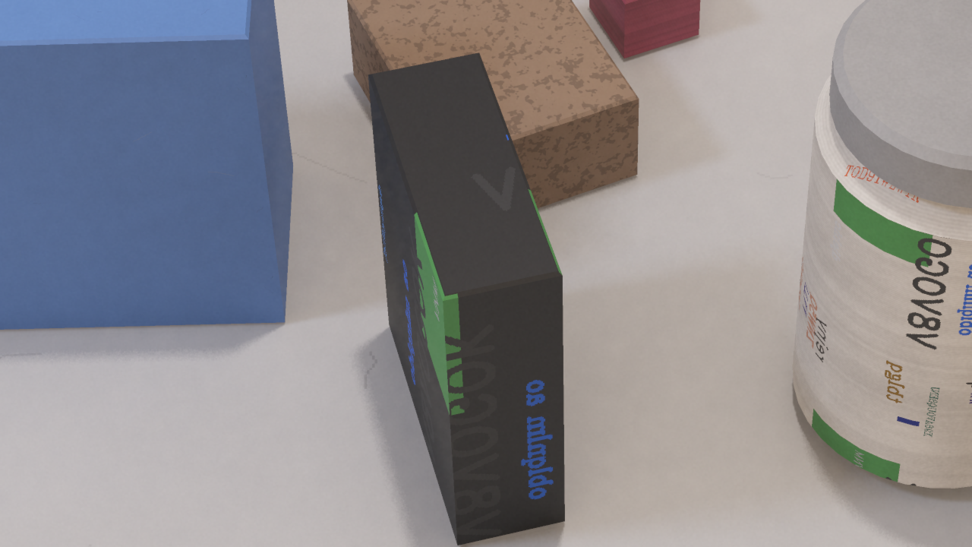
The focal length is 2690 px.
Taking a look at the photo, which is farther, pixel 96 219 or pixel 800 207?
pixel 800 207

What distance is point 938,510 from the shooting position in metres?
0.622

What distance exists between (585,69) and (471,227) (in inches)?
4.91

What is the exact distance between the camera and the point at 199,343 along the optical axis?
0.662 meters

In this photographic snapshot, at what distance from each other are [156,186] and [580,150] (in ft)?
0.373

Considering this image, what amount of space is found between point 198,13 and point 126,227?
65mm

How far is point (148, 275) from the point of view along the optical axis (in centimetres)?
65.1

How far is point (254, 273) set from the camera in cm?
65.1

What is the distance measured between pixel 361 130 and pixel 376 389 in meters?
0.089

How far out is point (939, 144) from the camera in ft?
1.793

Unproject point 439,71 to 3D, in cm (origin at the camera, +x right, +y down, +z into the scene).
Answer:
(-1.0, -4.5, 59.8)

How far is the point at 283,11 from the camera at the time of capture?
0.741 m

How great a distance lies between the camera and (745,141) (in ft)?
2.305

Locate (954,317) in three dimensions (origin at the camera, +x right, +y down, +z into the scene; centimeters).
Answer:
(10.0, 0.9, 57.4)

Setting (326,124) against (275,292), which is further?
(326,124)

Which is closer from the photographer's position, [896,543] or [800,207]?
[896,543]

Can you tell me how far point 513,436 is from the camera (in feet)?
1.946
